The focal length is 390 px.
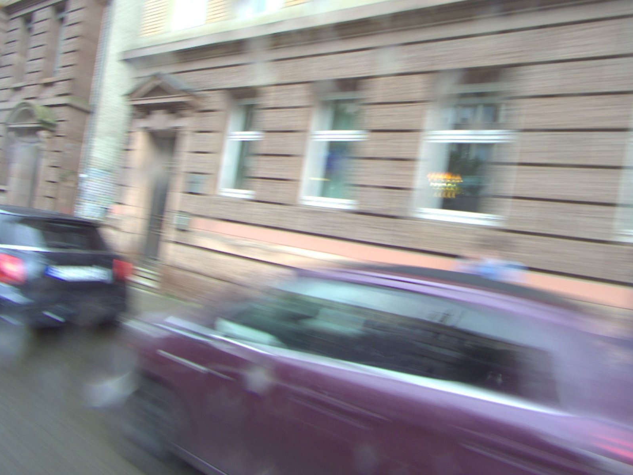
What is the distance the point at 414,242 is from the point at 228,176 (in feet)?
14.3

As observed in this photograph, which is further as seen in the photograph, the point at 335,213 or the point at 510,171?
the point at 335,213

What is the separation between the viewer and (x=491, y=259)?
3813 mm

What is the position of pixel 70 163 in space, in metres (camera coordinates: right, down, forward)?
(-6.77, -1.96, 11.28)

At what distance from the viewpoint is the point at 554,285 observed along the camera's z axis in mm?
4307

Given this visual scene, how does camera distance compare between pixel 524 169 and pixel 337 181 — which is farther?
pixel 337 181

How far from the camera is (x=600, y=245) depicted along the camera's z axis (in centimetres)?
414

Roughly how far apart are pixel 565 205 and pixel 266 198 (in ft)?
14.7

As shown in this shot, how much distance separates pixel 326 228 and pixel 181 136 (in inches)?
165

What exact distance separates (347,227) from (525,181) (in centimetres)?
247

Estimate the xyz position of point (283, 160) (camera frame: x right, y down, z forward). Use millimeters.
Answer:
(-551, -1252, 6702)

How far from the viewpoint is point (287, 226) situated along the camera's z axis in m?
6.53

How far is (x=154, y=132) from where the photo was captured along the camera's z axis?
342 inches

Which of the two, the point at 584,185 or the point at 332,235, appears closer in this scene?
the point at 584,185

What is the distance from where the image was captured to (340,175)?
6.76 m

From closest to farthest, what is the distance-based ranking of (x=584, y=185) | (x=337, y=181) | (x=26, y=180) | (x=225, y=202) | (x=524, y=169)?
(x=584, y=185)
(x=524, y=169)
(x=337, y=181)
(x=225, y=202)
(x=26, y=180)

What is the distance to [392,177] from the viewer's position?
554 cm

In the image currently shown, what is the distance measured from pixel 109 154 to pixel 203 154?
19.1ft

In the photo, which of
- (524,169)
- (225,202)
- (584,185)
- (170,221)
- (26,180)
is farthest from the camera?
(26,180)

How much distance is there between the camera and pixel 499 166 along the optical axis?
5056mm

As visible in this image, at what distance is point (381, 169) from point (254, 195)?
8.09ft

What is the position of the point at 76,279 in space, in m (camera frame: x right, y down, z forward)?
(-2.75, 0.47, 4.67)

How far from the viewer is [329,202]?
260 inches
